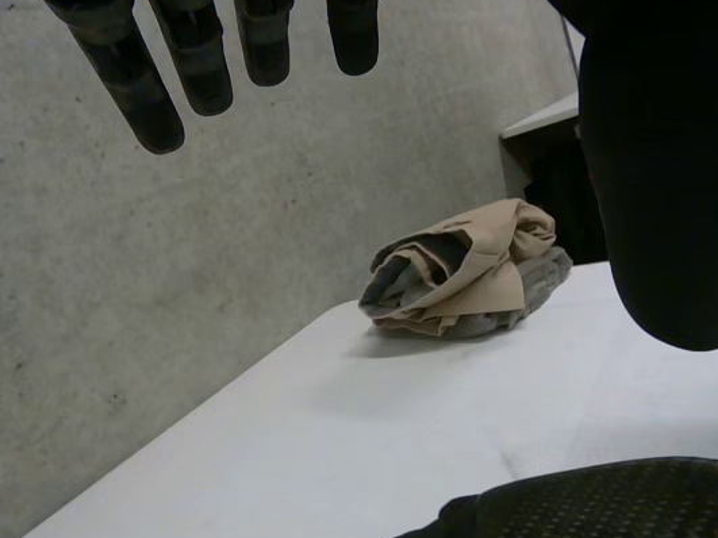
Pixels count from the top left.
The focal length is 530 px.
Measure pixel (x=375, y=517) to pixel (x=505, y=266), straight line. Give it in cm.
32.5 cm
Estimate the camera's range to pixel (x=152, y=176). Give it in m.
0.762 m
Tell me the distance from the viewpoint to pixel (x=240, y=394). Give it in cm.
75.0 cm
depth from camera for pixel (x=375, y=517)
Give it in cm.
39.1 cm
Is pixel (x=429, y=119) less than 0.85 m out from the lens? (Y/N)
N
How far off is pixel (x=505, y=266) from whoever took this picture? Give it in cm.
60.8 cm
